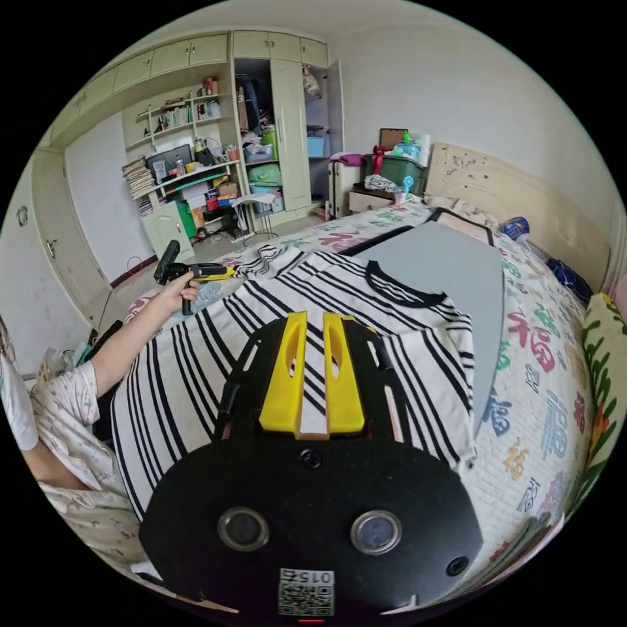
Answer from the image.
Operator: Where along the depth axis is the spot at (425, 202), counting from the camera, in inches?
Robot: Around 64 in.
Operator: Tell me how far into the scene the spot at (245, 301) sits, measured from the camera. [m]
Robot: 0.55 m.
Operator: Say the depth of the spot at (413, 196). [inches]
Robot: 67 in from the camera.
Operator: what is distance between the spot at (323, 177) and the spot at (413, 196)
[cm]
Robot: Roughly 226 cm in a straight line.
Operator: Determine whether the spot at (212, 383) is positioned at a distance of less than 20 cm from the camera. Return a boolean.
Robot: False
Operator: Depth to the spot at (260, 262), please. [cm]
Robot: About 78 cm from the camera.
